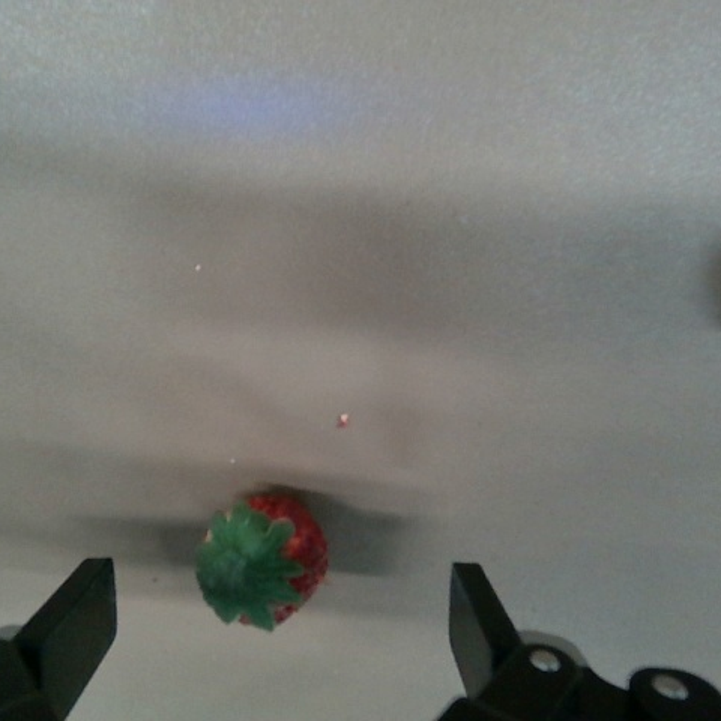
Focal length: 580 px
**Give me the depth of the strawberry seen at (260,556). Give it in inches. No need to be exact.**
About 5 in from the camera.

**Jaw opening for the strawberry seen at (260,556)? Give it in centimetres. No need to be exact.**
Something like 3 cm.

